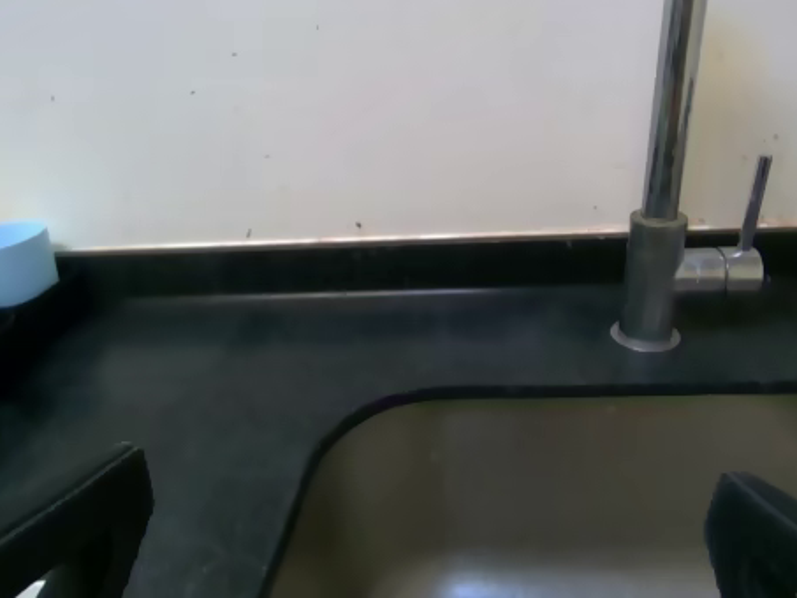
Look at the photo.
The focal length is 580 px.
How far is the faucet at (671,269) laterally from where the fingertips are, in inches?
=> right: 6.2 in
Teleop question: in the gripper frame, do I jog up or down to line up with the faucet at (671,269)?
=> down
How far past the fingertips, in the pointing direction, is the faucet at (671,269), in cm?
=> roughly 27.9 cm
